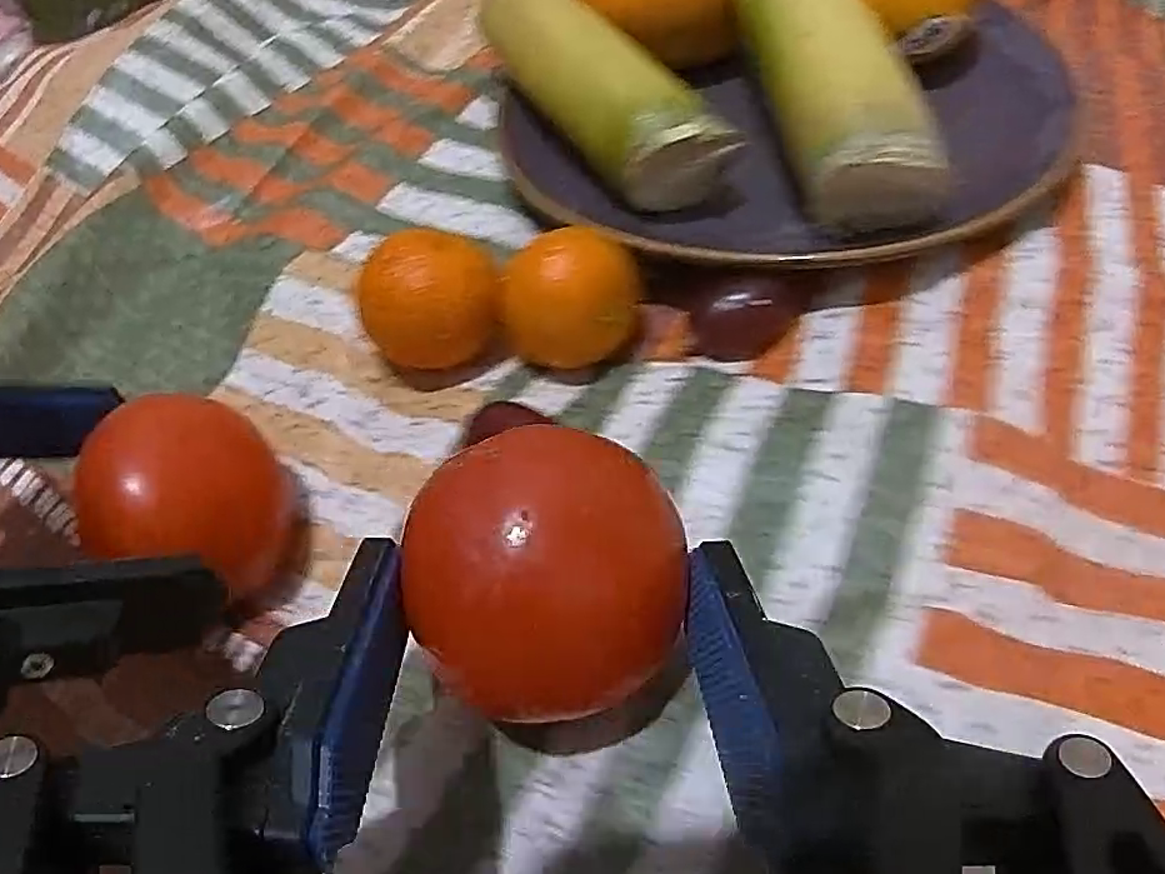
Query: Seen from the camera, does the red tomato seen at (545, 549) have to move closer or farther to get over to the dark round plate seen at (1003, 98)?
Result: Farther
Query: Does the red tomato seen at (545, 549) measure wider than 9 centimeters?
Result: Nope
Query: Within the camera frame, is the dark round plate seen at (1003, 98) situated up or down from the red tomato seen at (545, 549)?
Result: Up
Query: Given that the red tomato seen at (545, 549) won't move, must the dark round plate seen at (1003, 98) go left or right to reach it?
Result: Left
